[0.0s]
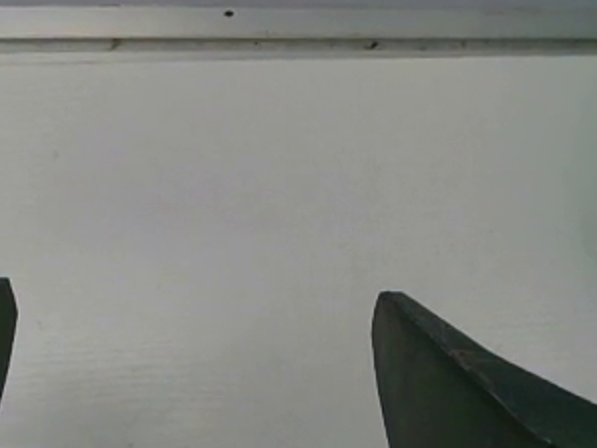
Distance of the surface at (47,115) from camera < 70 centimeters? yes
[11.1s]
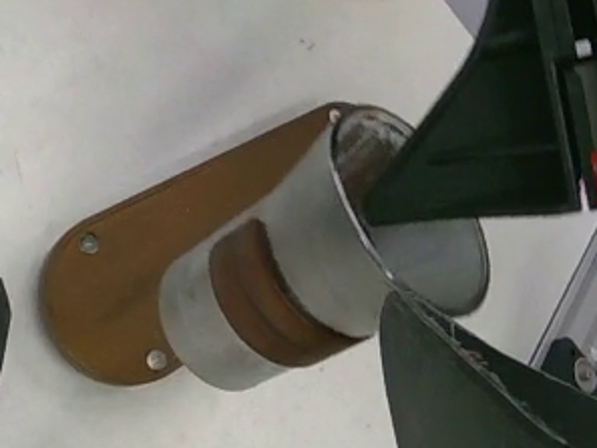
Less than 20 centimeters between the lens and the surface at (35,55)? no
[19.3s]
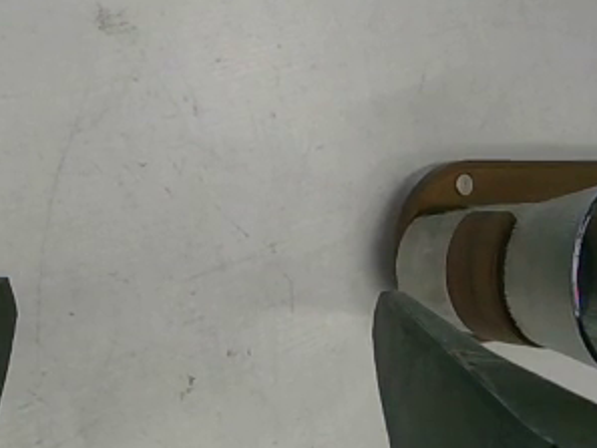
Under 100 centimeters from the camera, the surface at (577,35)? yes
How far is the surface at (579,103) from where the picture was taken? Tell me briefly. Depth: 53.0 centimeters.
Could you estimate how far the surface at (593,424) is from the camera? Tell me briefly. 8.9 centimeters from the camera.
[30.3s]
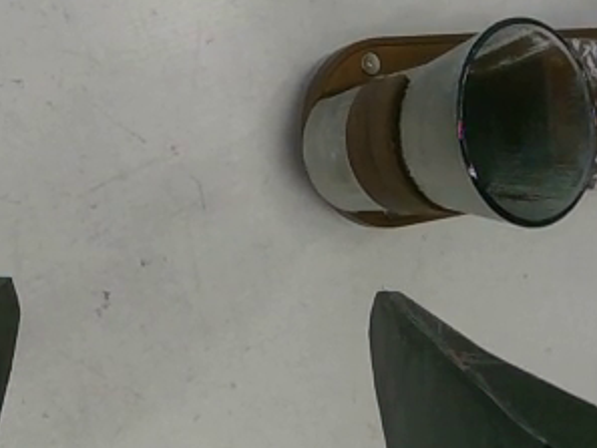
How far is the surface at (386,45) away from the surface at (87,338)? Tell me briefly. Just about 21.6 centimeters.
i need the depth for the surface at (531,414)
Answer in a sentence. It's about 9.0 centimeters away.
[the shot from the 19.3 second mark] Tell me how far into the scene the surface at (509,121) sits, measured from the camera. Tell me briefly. Roughly 49.3 centimeters from the viewpoint.
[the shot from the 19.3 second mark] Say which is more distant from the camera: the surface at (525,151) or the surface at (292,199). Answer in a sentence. The surface at (525,151) lies farther out.
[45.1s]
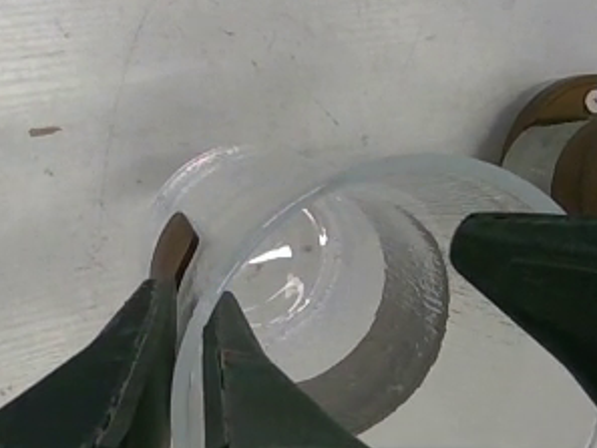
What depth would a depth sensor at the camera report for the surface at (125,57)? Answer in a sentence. The depth is 32.4 centimeters.
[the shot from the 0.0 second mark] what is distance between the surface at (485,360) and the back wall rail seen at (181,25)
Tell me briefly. About 40.4 centimeters, straight-line.
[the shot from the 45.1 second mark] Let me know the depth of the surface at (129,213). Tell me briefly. Maybe 33.3 centimeters.
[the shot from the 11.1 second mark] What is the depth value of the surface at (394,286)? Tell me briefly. Roughly 25.6 centimeters from the viewpoint.
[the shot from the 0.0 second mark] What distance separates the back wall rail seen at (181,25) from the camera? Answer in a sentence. The back wall rail seen at (181,25) sits about 47.7 centimeters away.
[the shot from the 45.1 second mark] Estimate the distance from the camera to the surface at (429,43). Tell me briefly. About 38.2 centimeters.
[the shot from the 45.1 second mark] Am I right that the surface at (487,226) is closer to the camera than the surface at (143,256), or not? yes
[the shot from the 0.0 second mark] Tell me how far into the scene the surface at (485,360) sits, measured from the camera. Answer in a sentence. It's about 11.0 centimeters away.
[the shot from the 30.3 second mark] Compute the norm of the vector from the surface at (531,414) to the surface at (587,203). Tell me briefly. approx 49.4 centimeters
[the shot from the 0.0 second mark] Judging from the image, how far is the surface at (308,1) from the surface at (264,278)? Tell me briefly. Estimated: 18.3 centimeters.
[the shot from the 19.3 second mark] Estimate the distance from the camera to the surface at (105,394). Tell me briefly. Looks like 35.2 centimeters.
